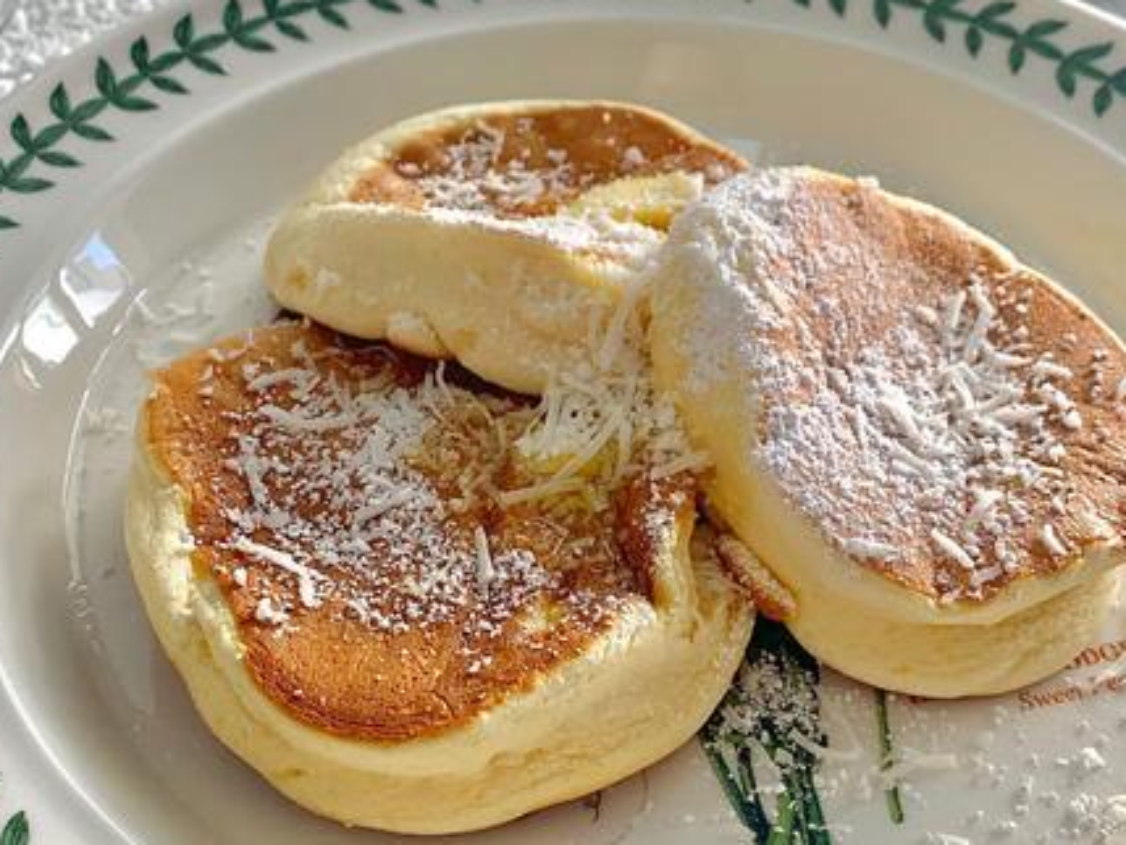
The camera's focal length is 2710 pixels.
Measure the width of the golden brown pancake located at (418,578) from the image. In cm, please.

9.8 cm

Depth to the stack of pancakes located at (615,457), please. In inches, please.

17.6 in

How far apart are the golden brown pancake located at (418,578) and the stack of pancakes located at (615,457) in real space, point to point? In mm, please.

39 mm

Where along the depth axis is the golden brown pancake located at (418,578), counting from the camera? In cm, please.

43.2 cm

